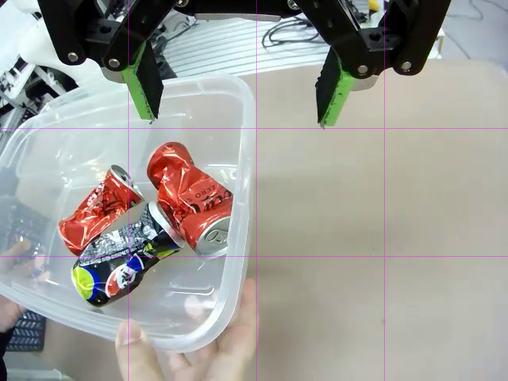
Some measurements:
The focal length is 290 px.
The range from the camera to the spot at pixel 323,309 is 32.4 cm.
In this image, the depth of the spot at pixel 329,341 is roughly 30.5 cm.
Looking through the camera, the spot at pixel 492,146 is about 33.3 cm away.
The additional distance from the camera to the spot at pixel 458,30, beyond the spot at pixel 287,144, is 108.7 cm.
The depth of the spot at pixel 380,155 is 38.4 cm.
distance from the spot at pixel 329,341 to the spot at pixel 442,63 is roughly 50.0 cm
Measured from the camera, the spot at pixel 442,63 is 41.6 cm away.
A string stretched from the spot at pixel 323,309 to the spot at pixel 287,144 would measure 24.2 cm.
